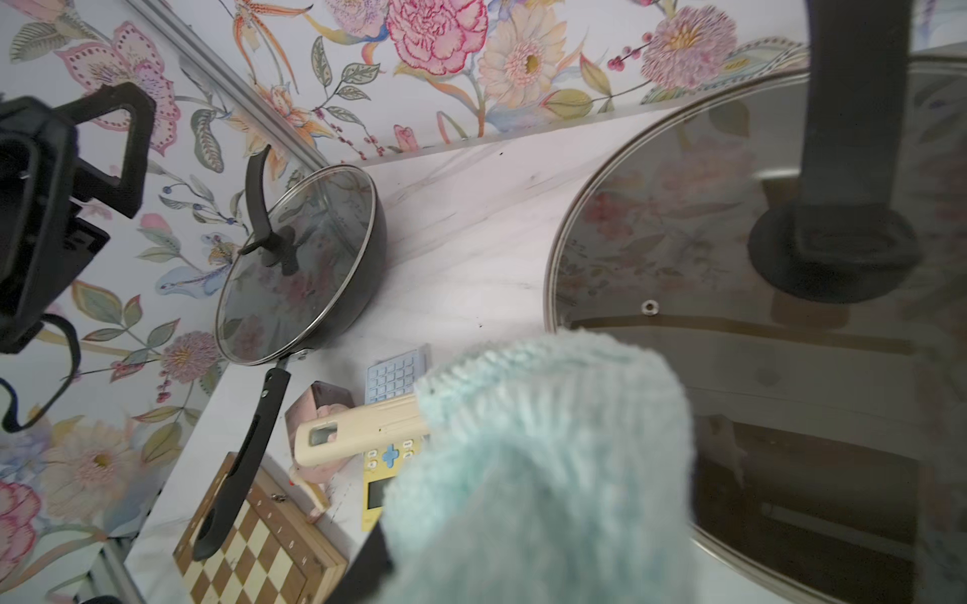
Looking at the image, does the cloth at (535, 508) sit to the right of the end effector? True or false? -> true
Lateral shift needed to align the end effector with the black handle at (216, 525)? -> That's 21.6 centimetres left.
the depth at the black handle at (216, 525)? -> It's roughly 28.3 centimetres from the lens.
